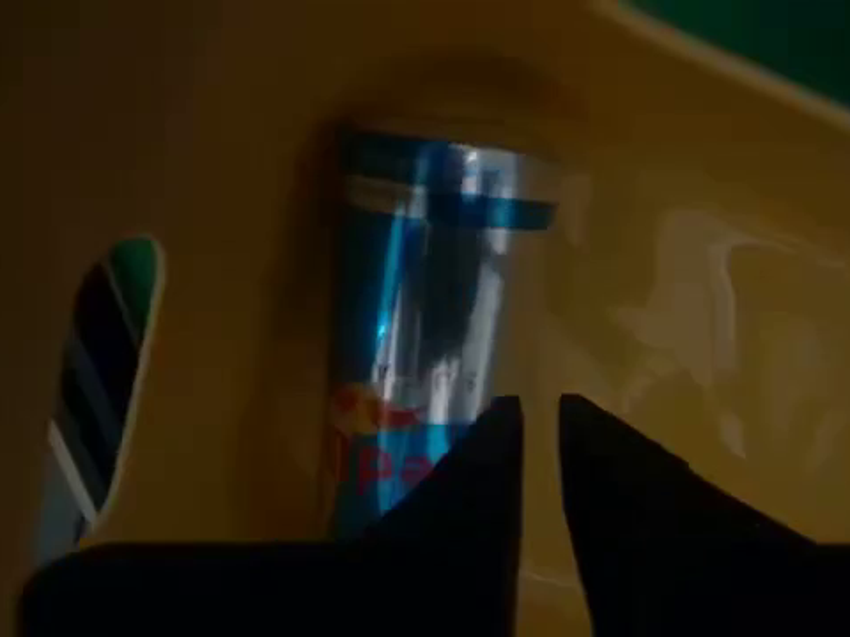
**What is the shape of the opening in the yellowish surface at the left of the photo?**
An elongated slot with rounded ends

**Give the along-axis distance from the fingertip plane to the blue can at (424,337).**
2.8 centimetres

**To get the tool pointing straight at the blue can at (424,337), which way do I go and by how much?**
2.3 centimetres to the left / 0.7 centimetres up

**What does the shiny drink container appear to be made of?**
Metal, likely aluminium

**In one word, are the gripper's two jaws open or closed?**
Open

